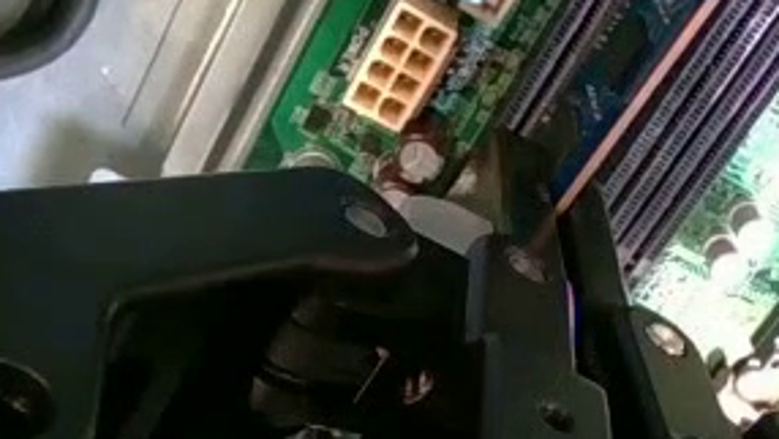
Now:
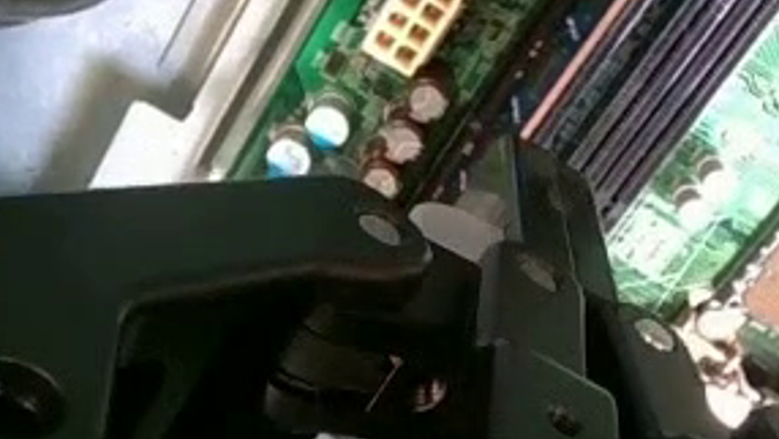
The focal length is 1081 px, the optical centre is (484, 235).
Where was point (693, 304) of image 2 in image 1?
[730, 363]
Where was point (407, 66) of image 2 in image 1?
[394, 121]
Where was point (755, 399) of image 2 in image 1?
out of view
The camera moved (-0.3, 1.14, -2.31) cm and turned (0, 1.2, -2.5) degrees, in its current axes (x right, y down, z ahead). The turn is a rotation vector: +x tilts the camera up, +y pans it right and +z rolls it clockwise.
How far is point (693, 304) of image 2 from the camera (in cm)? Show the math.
Match in image 1: (730, 363)
Lens distortion: small
Without the rotation = (730, 363) rotated by (0, -1.2, 2.5) degrees = (701, 372)
Parallax in y = 372 - 304 = 68 px
Pixels from centre = 372 - 235 = 137 px
Depth = (focal length · move down - pixels from centre · move ahead) / parallax = (1081 · 1.14 - 137 · (-2.31)) / 68 = (1232.34 - (-316.47)) / 68 = 1548.81 / 68 = 22.8 cm
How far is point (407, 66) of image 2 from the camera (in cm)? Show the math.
Match in image 1: (394, 121)
Lens distortion: small
Without the rotation = (394, 121) rotated by (0, -1.2, 2.5) degrees = (376, 116)
Parallax in y = 116 - 66 = 50 px
Pixels from centre = 116 - 235 = -119 px
Depth = (focal length · move down - pixels from centre · move ahead) / parallax = (1081 · 1.14 - (-119) · (-2.31)) / 50 = (1232.34 - 274.89) / 50 = 957.45 / 50 = 19.1 cm
